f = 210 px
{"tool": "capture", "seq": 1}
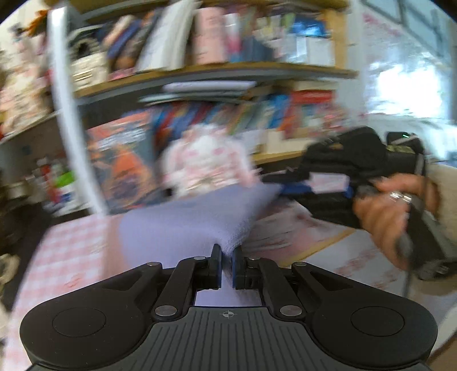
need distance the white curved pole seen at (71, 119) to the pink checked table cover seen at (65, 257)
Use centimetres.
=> 31.6 cm
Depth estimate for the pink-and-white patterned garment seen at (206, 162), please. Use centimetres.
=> 48.0 cm
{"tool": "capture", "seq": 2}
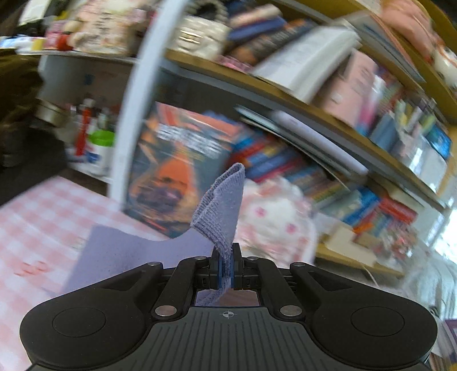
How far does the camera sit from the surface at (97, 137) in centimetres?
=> 43.1 cm
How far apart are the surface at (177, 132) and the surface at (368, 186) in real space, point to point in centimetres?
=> 54.8 cm
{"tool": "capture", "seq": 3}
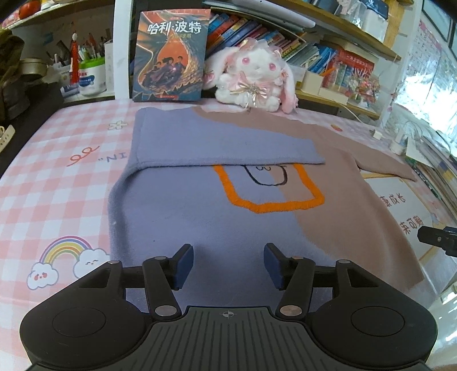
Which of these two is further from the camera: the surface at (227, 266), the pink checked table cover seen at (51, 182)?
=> the pink checked table cover seen at (51, 182)
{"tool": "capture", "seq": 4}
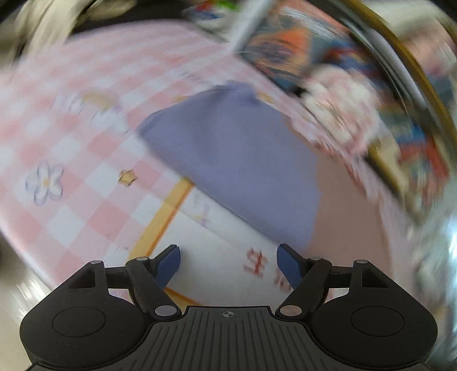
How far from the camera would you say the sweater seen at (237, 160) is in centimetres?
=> 24.2 cm
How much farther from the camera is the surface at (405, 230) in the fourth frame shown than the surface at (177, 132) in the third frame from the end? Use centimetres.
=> 16.7 cm
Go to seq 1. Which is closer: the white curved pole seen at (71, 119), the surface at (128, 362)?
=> the surface at (128, 362)
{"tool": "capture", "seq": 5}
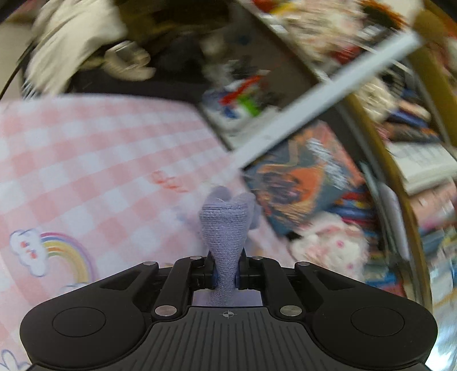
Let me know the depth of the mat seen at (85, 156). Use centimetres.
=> 19.1 cm
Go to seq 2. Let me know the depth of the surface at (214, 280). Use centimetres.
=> 9.5 cm
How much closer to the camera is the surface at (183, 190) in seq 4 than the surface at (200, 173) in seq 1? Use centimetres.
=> 29.8 cm
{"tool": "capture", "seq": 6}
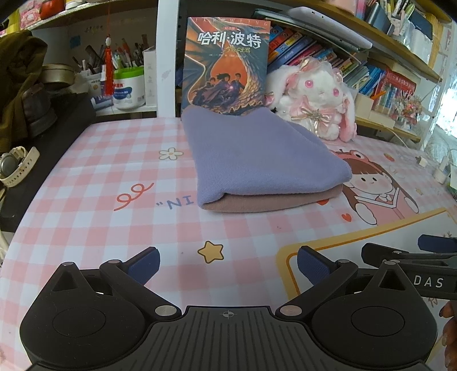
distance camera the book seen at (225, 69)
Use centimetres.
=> 35.4 cm
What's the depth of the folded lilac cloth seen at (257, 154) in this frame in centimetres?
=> 24.6 cm
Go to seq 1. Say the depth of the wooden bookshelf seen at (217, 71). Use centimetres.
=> 48.1 cm
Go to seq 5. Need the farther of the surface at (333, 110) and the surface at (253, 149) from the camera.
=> the surface at (333, 110)
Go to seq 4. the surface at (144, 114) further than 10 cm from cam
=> yep
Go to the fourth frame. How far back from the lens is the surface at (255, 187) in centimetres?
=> 23.5 cm
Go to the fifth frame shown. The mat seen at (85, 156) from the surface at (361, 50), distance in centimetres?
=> 56.9 cm
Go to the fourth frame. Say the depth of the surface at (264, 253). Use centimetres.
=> 20.5 cm
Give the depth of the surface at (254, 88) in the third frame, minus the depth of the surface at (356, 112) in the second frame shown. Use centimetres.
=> 9.6 cm
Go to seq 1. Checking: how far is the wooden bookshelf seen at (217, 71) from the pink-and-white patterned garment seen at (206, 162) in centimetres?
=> 24.6 cm
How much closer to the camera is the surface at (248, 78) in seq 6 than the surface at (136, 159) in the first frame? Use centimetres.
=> 9.7 cm
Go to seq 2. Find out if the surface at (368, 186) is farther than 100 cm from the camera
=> nope
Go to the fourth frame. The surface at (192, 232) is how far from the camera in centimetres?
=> 18.0 cm
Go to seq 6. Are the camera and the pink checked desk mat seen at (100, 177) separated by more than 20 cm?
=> yep
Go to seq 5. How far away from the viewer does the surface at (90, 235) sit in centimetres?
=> 16.0 cm
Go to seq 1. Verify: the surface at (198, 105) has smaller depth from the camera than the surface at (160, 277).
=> nope
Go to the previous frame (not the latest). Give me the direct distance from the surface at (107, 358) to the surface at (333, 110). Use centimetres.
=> 72.8 cm
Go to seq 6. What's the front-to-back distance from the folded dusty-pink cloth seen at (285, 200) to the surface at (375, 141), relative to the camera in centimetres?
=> 27.2 cm
